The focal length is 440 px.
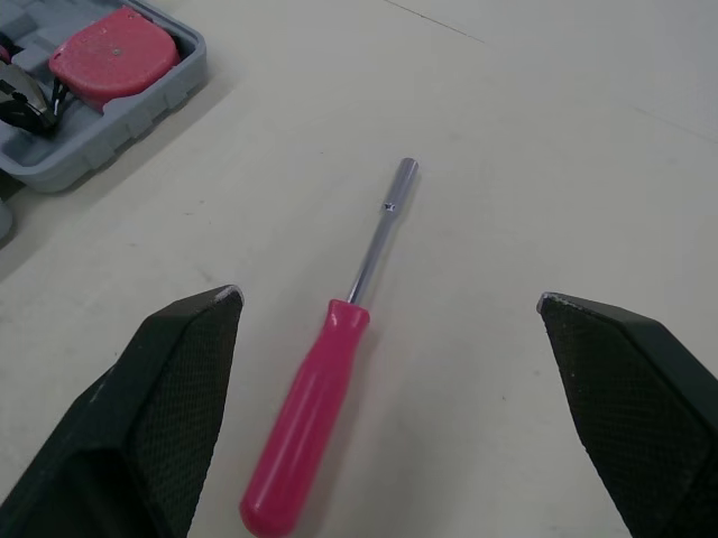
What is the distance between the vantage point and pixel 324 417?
15.5cm

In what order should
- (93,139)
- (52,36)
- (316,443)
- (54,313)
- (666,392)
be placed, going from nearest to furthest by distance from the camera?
(666,392) → (316,443) → (54,313) → (93,139) → (52,36)

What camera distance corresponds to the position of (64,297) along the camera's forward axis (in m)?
0.18

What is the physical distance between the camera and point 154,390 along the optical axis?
60mm

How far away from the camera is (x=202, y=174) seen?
8.29 inches

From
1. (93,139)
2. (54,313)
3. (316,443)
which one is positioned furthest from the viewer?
(93,139)

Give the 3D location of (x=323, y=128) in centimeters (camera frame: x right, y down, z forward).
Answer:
(-1.6, -7.6, 22.8)

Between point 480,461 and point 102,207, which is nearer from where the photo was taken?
point 480,461

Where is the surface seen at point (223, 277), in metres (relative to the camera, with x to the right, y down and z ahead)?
(-0.056, 0.001, 0.188)

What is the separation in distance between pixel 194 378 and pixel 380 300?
0.391 ft

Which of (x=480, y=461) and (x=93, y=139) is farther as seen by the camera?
(x=93, y=139)

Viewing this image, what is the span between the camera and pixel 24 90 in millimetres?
214

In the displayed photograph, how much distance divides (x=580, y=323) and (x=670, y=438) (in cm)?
2.7

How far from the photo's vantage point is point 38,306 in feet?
0.59

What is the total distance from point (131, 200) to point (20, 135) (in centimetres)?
6.6

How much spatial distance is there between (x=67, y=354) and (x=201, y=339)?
12.8cm

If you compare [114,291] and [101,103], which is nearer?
[114,291]

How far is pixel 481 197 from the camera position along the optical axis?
213mm

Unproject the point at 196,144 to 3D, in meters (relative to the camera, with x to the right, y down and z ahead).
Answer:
(-0.078, -0.065, 0.218)

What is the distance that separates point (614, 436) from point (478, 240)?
135 mm

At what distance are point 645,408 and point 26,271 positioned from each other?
21.8cm

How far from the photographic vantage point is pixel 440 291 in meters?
0.19

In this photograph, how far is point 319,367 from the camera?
162 millimetres
